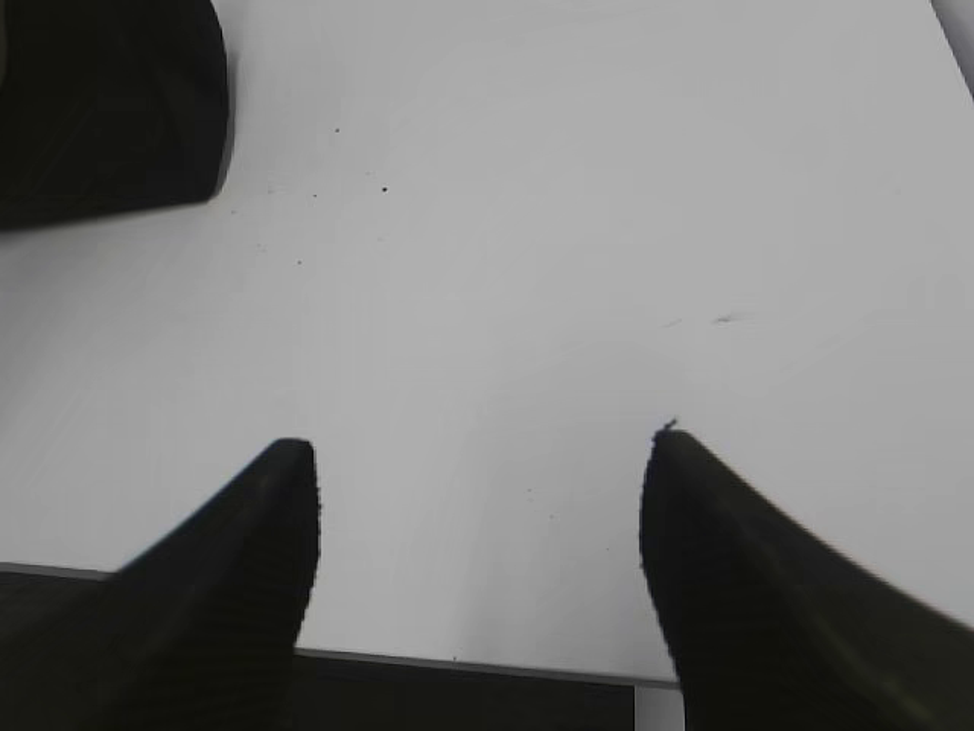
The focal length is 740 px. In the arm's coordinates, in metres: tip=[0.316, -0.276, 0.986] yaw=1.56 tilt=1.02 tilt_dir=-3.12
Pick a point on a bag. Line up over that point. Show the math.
Bag: pixel (108, 108)
Going straight down, the gripper lands at: (501, 703)
Offset right in the image: about -0.201 m
Offset up in the image: about 0.284 m
Image right, in the arm's axes = (cos(yaw), sin(yaw)) = (cos(1.56), sin(1.56)) = (0.011, 1.000)
Image up, in the arm's axes = (-sin(yaw), cos(yaw)) = (-1.000, 0.011)
Move = offset right * image right + offset up * image up = -0.201 * (0.011, 1.000) + 0.284 * (-1.000, 0.011) = (-0.286, -0.198) m
Target = tip + move = (0.316, -0.276) + (-0.286, -0.198) = (0.030, -0.474) m
Length of the move = sqrt((-0.286)^2 + (-0.198)^2) = 0.348 m
Lined up to begin with (within 0.02 m)? 0.348 >= 0.02, so no
